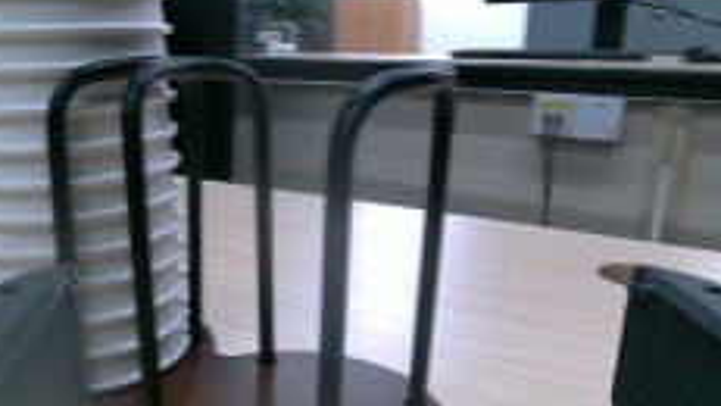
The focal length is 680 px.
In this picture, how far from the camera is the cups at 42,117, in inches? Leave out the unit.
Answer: 8.2
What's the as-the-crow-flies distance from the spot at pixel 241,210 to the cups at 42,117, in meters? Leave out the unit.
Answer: 0.349
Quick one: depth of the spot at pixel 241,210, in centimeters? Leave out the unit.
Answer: 55.6
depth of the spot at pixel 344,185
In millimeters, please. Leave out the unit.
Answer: 157
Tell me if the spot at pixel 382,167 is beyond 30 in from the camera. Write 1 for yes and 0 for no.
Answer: 1
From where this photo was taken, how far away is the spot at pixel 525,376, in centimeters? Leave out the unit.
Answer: 29.2
